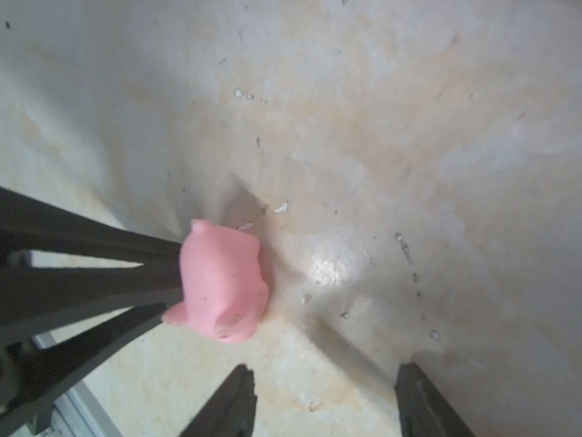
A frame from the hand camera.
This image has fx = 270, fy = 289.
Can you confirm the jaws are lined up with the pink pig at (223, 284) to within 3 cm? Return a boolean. False
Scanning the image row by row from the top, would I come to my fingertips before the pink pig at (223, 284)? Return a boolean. False
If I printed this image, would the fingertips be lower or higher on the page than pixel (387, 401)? Higher
